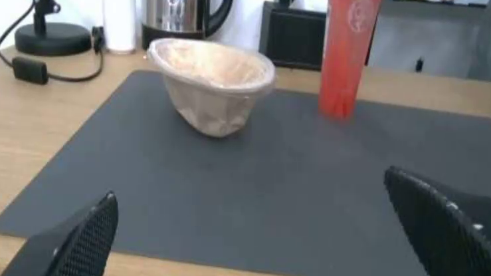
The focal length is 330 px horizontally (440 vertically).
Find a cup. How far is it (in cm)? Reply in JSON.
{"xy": [352, 14], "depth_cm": 46.4}
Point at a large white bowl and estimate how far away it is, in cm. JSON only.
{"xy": [199, 79], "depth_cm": 36.1}
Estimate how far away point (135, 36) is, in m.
0.709
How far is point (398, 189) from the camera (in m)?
0.113
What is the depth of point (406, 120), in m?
0.553
